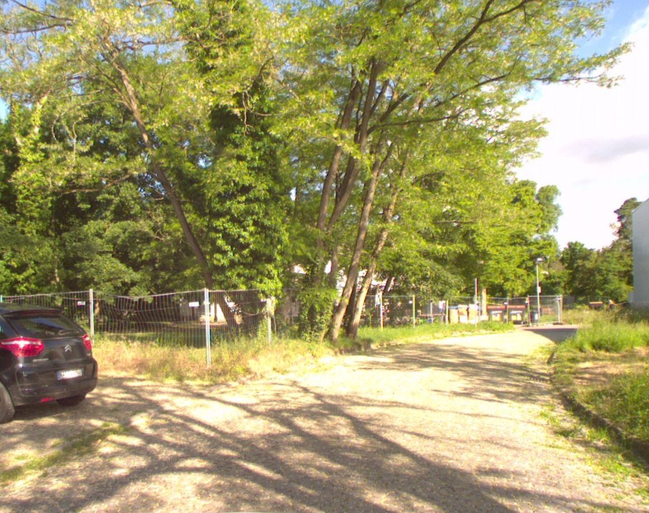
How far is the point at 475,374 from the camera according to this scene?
43.6ft

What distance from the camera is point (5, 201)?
108 ft

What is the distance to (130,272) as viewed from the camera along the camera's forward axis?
29.7m

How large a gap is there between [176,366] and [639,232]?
8875cm

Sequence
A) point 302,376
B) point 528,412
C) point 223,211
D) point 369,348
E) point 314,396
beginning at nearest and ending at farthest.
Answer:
1. point 528,412
2. point 314,396
3. point 302,376
4. point 223,211
5. point 369,348

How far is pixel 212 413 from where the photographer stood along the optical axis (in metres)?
7.84

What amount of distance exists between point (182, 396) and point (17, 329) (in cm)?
340

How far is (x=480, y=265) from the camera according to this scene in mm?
48472

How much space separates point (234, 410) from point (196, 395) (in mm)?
1865

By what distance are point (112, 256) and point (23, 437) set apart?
2594cm

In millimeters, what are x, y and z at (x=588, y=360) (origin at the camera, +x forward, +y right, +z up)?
(16134, 6787, -2803)

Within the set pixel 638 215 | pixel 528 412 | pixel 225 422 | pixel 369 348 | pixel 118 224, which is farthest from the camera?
pixel 638 215

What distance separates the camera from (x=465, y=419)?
792cm

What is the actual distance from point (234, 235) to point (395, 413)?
7853mm

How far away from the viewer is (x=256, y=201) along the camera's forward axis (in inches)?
589

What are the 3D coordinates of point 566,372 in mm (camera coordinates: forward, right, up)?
(13583, 5274, -2664)

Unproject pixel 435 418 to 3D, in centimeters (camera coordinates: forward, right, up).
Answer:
(791, 146, -225)

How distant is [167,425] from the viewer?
7.02m

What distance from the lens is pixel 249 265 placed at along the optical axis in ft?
50.2

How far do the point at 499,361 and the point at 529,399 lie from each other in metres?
6.49

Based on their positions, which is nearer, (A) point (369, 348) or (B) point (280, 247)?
(B) point (280, 247)

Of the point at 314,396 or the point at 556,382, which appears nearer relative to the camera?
the point at 314,396

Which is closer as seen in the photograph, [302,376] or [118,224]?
[302,376]
